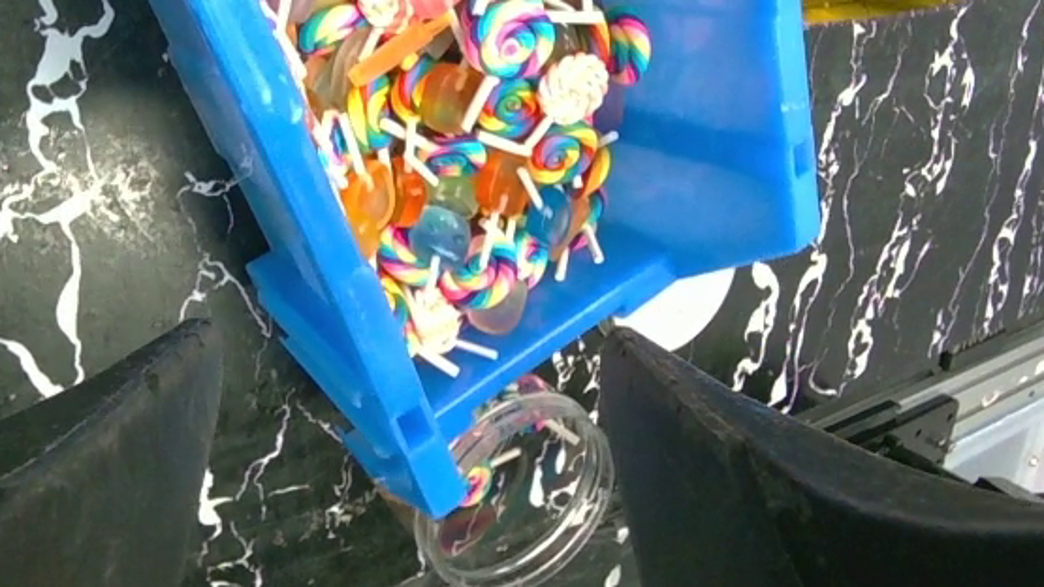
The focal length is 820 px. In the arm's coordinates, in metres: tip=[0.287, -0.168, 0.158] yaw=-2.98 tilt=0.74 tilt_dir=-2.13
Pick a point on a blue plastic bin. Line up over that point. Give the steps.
Blue plastic bin: pixel (713, 172)
Going straight down, the gripper lands at: (334, 285)
Gap right in the image ~ 0.148 m
Gap up in the image ~ 0.000 m
Image right, in the arm's axes = (cos(yaw), sin(yaw)) = (cos(-2.98), sin(-2.98)) = (-0.987, -0.161)
Image up, in the arm's axes = (-sin(yaw), cos(yaw)) = (0.161, -0.987)
Move = gap right * image right + gap up * image up = 0.148 * (-0.987, -0.161) + 0.000 * (0.161, -0.987) = (-0.146, -0.024) m
New position = tip + move = (0.287, -0.168) + (-0.146, -0.024) = (0.141, -0.192) m
Length of the move = sqrt((-0.146)**2 + (-0.024)**2) = 0.148 m
Already lined up (within 0.02 m)? 0.148 >= 0.02, so no
